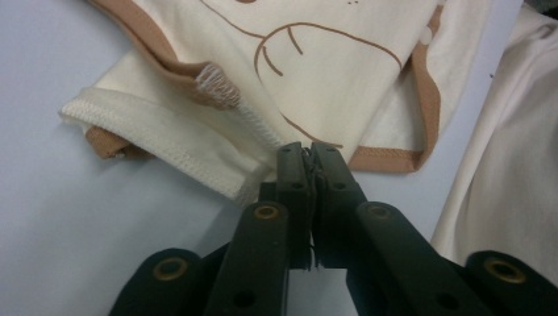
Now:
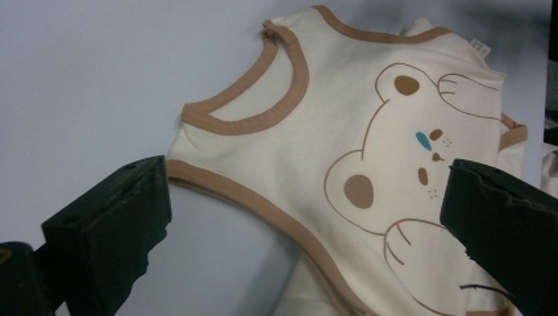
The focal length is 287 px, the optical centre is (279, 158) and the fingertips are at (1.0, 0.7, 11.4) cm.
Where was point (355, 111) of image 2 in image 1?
out of view
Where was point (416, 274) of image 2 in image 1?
[298, 90]
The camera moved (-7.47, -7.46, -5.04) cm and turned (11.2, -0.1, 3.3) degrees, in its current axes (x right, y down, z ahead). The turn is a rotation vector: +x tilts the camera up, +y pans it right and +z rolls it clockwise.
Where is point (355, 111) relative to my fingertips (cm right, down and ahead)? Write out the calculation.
Same point in image 1: out of view, so can't triangulate
Depth by eye ≈ 22.7 cm
Right of the camera = (x − centre x) × depth / focal length = (355 − 279) × 22.7 / 287 = 6.0 cm
Down from the camera = (y − centre y) × depth / focal length = (111 − 158) × 22.7 / 287 = -3.7 cm
From the fingertips = (right, down, depth) − fingertips = (6.0, -3.7, 22.7) − (1.0, 0.7, 11.4) = (5.0, -4.4, 11.3) cm
If I closed now, would that point be between the fingertips? no
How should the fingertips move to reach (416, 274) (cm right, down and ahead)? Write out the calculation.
Same point in image 1: (298, 90)
Lens distortion: small
Corrected for the turn = (298, 90) rotated by (-11.2, 0.1, -3.3) degrees = (296, 146)
Disparity in y = 146 − 274 = -128 px
Pixels from centre = 146 − 158 = -12 px
Depth = (focal length × move down − pixels from centre × move ahead) / disparity = (287 × (-7.46) − (-12) × (-5.04)) / (-128) = (-2141.02 − 60.48) / (-128) = -2201.5 / (-128) = 17.2 cm
Right of the camera = (x − centre x) × depth / focal length = (416 − 279) × 17.2 / 287 = 8.2 cm
Down from the camera = (y − centre y) × depth / focal length = (274 − 158) × 17.2 / 287 = 7.0 cm
From the fingertips = (right, down, depth) − fingertips = (8.2, 7.0, 17.2) − (1.0, 0.7, 11.4) = (7.2, 6.3, 5.8) cm
If I closed now, would that point be between the fingertips? no
